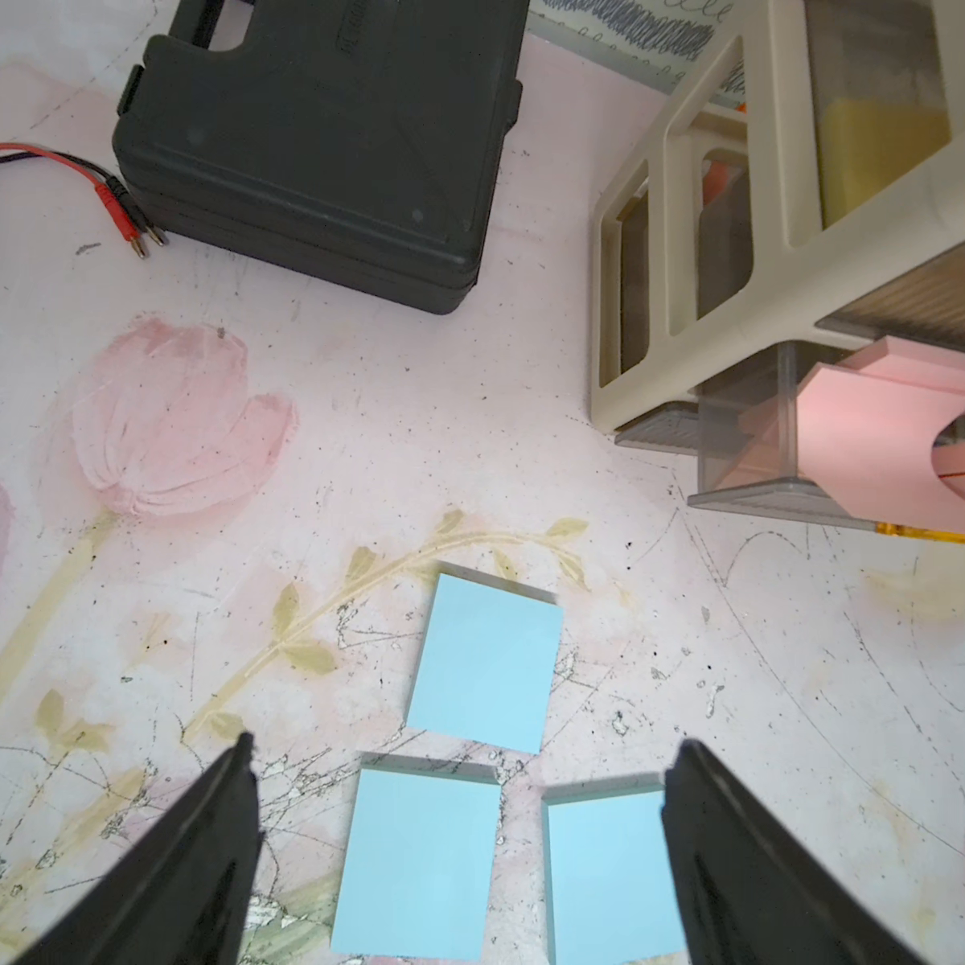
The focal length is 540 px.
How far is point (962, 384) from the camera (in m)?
0.212
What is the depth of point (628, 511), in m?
0.351
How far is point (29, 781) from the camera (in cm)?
25.2
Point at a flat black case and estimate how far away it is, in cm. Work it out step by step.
Position in the image: (320, 141)
Edges: (131, 71), (499, 161)
Apparent size = √((499 - 131)² + (161 - 71)²) = 379 px
Actual size ≈ 18.8 cm
Depth = focal length · actual size / apparent size = 540 · 18.8 / 379 = 26.8 cm
